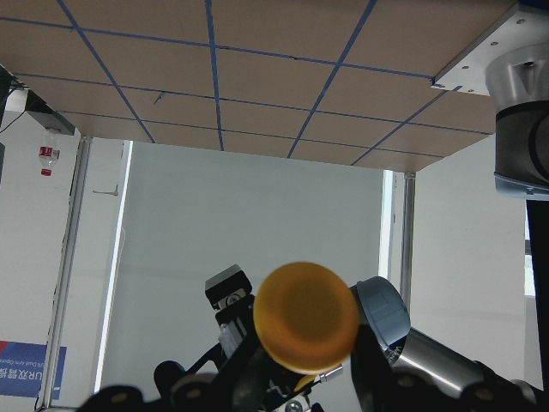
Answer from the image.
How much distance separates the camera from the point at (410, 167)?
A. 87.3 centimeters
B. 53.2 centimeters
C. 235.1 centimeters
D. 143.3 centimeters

D. 143.3 centimeters

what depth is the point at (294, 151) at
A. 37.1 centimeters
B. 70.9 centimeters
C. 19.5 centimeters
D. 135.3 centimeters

D. 135.3 centimeters

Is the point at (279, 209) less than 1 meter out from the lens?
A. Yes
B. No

B. No

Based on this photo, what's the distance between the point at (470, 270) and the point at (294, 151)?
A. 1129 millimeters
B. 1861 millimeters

B. 1861 millimeters

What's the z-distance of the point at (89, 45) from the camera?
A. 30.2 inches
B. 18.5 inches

A. 30.2 inches

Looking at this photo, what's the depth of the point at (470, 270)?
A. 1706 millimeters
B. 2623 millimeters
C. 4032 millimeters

B. 2623 millimeters

